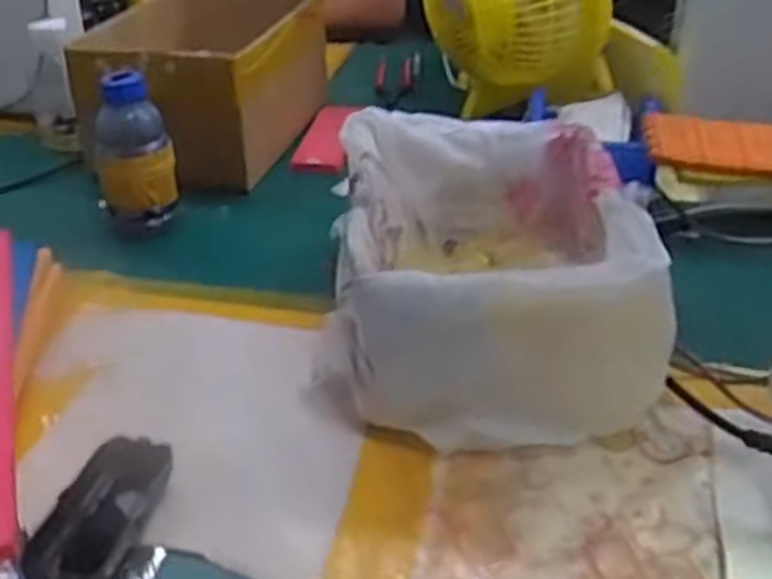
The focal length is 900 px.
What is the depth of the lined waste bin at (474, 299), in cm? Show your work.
Endpoints: (323, 336), (676, 333)
Physical size ~ 26.8 cm
Apparent size = sqrt((676 - 323)**2 + (336 - 333)**2) = 353 px
Distance from the camera = focal length * physical size / apparent size = 900 * 26.8 / 353 = 68.3 cm
